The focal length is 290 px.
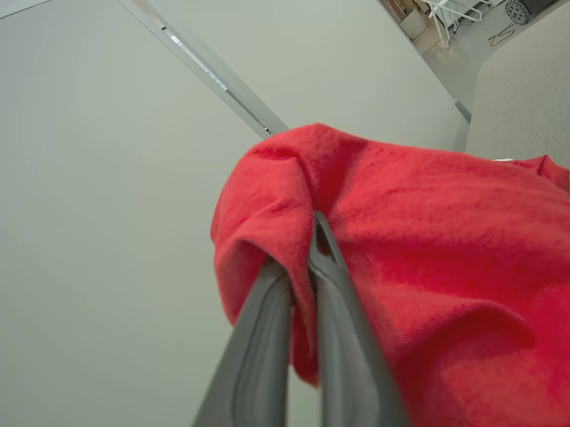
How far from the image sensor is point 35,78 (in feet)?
1.504

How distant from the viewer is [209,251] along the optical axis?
0.551 meters

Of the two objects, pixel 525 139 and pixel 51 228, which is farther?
pixel 525 139

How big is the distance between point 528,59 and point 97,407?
1258 mm

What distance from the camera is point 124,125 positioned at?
520 millimetres

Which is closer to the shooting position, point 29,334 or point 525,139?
point 29,334

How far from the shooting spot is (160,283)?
49.2 cm

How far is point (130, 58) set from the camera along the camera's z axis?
1.832 ft

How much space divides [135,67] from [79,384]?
1.802ft

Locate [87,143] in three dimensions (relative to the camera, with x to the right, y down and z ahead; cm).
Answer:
(-32.9, -11.8, 48.0)

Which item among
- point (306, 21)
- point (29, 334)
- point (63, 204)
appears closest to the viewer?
point (29, 334)

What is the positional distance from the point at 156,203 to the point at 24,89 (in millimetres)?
271

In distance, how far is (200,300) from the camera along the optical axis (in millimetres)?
520

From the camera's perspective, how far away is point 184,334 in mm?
493

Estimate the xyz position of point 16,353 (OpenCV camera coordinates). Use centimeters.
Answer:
(-35.1, 18.3, 37.2)

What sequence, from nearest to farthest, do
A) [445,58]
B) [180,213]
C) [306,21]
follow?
[180,213] → [306,21] → [445,58]

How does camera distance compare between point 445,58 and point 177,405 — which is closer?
point 177,405

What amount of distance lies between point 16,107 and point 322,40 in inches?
32.63

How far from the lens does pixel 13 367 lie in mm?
366

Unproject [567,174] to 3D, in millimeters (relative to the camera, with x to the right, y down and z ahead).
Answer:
(433, -60, 408)

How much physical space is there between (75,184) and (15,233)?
0.338 feet

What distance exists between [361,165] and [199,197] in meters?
0.489

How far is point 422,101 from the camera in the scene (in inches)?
45.70
